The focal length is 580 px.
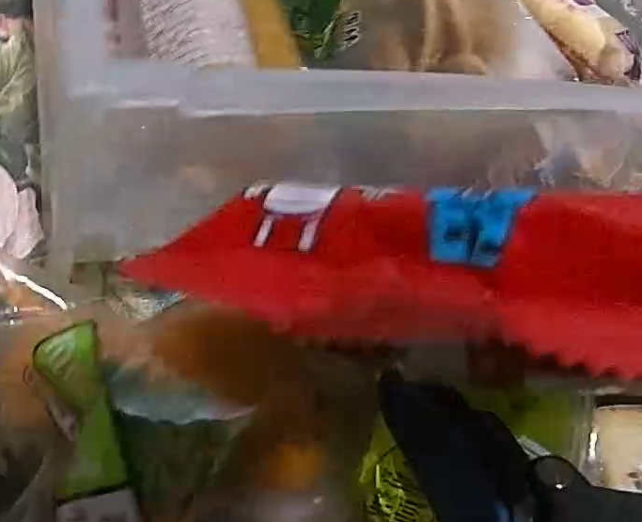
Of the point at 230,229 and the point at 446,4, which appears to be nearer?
the point at 230,229

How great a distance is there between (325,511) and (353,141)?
0.075 metres

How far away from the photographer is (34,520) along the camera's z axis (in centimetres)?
9.5

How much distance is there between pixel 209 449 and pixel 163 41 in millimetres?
86

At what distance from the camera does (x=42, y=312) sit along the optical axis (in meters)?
0.118

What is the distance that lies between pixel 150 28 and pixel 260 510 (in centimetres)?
10.7

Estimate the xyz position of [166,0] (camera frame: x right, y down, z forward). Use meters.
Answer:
(-0.033, -0.059, 0.119)

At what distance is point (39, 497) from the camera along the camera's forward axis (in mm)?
97

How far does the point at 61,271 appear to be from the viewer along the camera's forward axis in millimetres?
122

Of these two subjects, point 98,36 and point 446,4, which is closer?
point 98,36

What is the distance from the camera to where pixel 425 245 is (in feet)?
0.235

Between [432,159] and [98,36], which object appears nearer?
[98,36]

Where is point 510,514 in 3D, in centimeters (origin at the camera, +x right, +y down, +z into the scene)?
(3.0, 3.7, 7.7)

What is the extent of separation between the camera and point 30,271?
0.121 m

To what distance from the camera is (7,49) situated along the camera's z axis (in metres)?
0.135

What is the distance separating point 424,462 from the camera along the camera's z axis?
0.316 ft

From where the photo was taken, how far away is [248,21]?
0.122 meters

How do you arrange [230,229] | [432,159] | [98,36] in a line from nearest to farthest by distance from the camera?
1. [98,36]
2. [230,229]
3. [432,159]

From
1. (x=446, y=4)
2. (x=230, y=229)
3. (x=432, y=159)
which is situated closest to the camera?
(x=230, y=229)

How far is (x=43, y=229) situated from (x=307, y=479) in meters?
0.082

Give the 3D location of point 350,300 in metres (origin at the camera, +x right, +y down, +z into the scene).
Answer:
(0.004, 0.005, 0.074)

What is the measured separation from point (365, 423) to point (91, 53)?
8.9 cm
